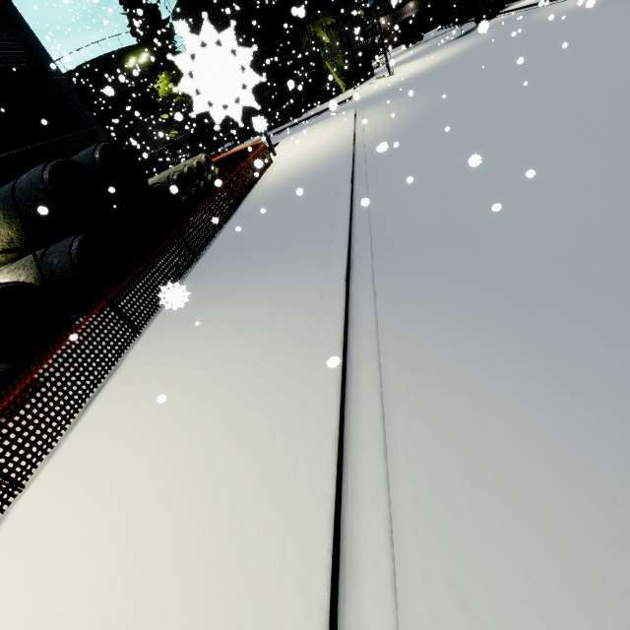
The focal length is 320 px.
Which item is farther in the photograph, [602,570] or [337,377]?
[337,377]

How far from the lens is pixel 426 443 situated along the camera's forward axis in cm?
288

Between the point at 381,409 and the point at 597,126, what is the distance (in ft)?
24.4

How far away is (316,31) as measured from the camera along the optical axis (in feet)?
94.1

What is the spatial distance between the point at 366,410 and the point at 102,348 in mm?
4950

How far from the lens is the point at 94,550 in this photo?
10.0ft

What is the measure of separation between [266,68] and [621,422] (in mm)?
37048

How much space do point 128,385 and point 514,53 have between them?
820 inches

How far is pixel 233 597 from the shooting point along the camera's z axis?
2312 millimetres

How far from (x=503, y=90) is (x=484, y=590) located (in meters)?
14.1

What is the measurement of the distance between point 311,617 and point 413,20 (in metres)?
65.3

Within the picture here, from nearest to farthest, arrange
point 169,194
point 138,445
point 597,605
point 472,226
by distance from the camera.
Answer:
point 597,605
point 138,445
point 472,226
point 169,194

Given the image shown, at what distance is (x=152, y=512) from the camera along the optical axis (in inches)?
123

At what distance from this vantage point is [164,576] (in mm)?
2611

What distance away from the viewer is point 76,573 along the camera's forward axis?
2943mm

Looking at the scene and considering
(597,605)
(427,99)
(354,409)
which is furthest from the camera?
(427,99)

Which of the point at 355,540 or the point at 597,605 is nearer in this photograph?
the point at 597,605

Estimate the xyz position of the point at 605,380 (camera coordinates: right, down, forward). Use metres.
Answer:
(2.49, 0.56, 2.70)

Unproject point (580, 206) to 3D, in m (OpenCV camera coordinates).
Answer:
(3.85, -1.58, 4.57)

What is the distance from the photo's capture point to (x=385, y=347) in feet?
13.0

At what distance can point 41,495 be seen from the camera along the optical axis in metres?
3.93

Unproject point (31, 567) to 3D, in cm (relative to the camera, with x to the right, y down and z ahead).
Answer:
(-287, 255, 318)

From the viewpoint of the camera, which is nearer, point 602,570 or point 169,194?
point 602,570
